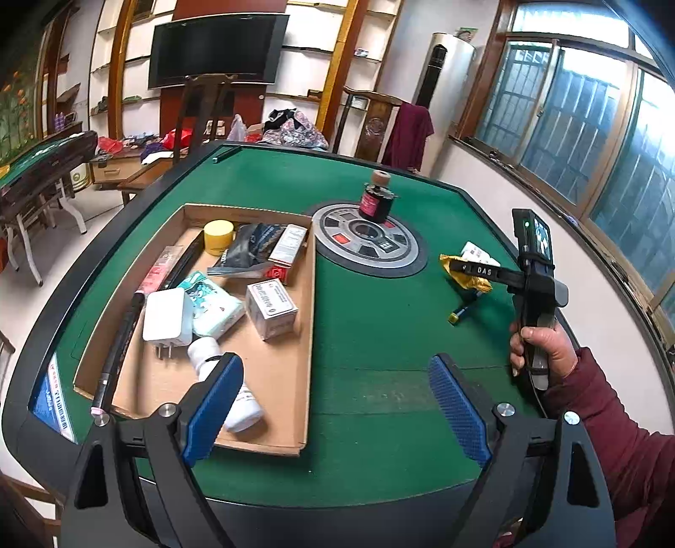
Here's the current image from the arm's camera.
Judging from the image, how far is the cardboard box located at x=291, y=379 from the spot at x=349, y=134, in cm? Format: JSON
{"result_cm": 225.6}
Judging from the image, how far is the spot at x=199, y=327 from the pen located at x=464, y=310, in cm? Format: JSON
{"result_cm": 32.8}
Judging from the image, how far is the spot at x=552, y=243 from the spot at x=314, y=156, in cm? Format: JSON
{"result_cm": 116.2}
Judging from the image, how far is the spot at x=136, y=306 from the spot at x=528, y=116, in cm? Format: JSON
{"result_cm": 208.3}
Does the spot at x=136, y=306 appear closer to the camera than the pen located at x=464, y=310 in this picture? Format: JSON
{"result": true}
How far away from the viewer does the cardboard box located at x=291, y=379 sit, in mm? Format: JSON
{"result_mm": 219}
